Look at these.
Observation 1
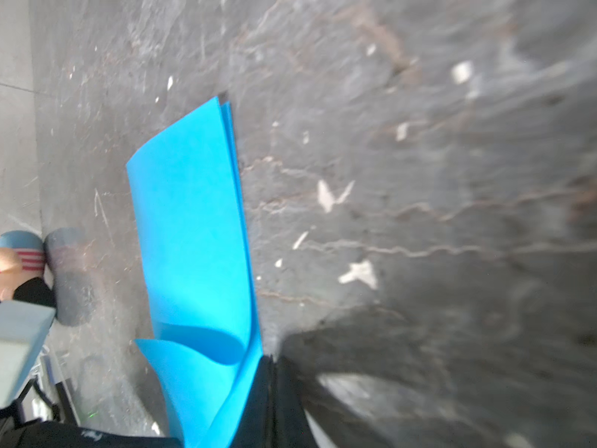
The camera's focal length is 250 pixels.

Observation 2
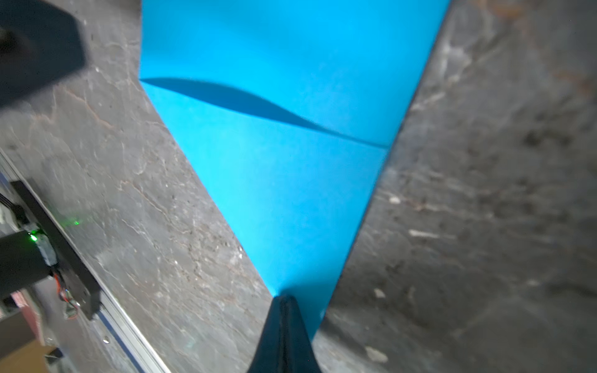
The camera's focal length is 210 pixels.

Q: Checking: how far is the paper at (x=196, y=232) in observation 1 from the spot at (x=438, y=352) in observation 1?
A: Approx. 10.6 cm
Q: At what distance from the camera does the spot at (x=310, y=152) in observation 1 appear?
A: Approx. 8.3 cm
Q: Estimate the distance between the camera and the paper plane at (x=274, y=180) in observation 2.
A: Approx. 7.7 cm
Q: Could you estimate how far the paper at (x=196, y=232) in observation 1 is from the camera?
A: Approx. 12.1 cm
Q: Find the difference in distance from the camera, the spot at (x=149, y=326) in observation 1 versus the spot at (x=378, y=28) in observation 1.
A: Approx. 9.7 cm
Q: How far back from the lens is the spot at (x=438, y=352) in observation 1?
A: Approx. 6.6 cm
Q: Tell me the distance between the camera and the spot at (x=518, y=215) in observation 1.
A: Approx. 5.6 cm
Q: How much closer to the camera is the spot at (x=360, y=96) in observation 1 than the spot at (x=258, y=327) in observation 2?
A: 4.0 cm
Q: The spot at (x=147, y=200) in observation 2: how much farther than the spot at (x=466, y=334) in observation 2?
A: Approx. 7.0 cm
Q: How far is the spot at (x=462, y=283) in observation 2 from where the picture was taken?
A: Approx. 6.1 cm
